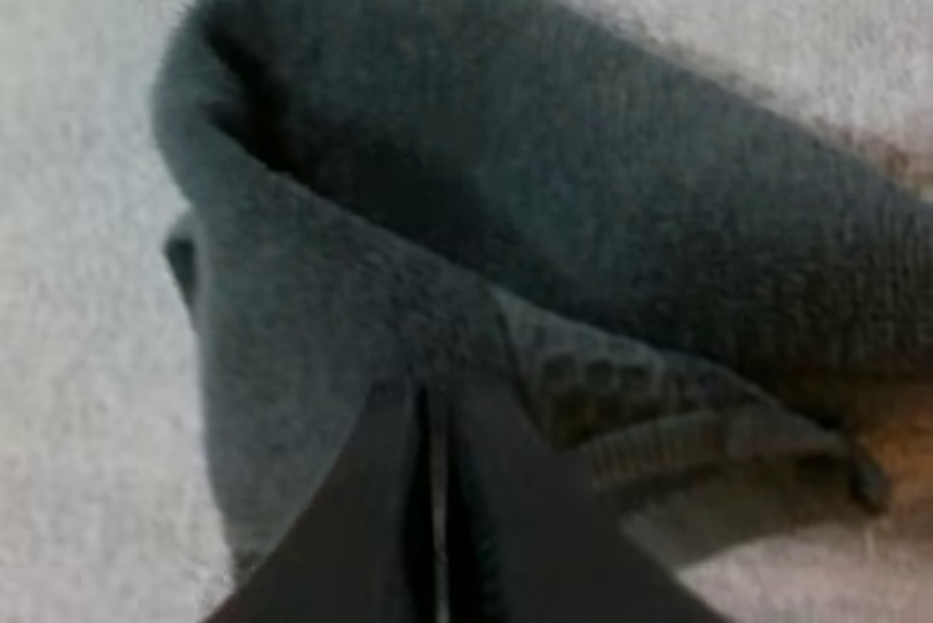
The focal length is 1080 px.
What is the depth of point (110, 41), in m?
0.367
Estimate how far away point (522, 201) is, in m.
0.278
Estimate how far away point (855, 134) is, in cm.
24.3
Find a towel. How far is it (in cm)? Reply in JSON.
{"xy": [442, 178], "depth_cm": 28.4}
